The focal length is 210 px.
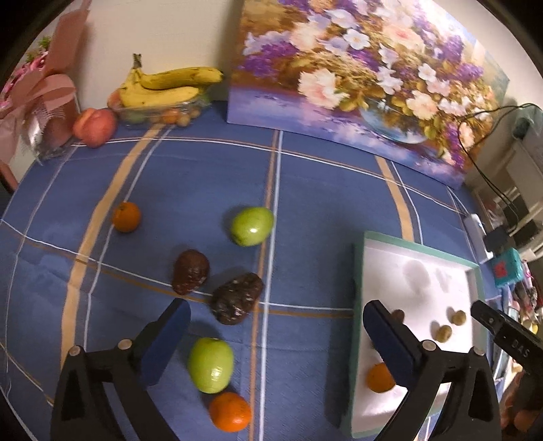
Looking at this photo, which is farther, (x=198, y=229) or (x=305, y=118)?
(x=305, y=118)

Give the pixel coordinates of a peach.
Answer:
[95, 127]

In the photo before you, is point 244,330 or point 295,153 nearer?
point 244,330

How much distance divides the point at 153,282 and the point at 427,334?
341 mm

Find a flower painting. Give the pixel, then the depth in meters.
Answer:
(367, 78), 0.246 meters

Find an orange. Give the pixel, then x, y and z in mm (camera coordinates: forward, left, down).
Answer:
(379, 377), at (152, -103, 137)

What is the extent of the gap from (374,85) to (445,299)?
36.9cm

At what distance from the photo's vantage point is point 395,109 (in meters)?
0.280

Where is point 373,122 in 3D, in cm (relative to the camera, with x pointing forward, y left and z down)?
(30.9, -18.3, -21.3)

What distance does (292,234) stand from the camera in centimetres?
23.9

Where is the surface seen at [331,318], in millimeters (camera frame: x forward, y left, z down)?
(202, -59, 84)

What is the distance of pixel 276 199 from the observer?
256 mm

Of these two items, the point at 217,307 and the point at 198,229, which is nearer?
the point at 217,307

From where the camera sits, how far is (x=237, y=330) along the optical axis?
0.181 metres

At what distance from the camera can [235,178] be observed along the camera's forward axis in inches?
10.35

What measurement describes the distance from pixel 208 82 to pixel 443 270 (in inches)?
19.68

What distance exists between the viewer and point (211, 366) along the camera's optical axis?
13.5 cm

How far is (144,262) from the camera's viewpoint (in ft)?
0.632

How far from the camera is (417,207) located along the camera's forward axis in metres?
0.306

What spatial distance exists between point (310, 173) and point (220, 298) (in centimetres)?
21.4
